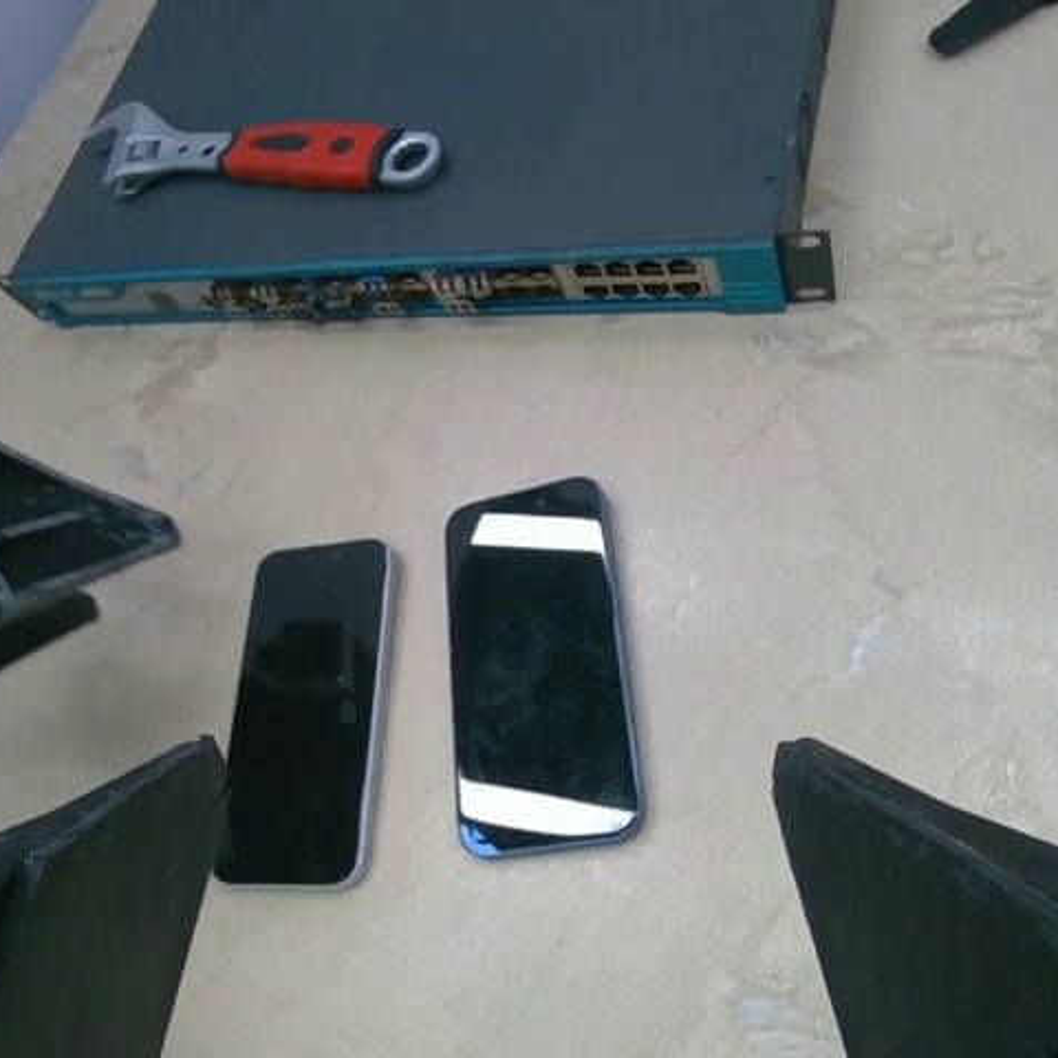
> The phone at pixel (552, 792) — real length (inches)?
Roughly 5.7in.
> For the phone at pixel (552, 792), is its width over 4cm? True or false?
true
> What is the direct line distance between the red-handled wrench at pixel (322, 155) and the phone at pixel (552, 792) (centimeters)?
That's roughly 32.9cm.
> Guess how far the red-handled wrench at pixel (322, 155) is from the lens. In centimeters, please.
The camera is 47.5cm from the red-handled wrench at pixel (322, 155).
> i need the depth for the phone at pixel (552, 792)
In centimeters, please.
It's roughly 34.8cm from the lens.
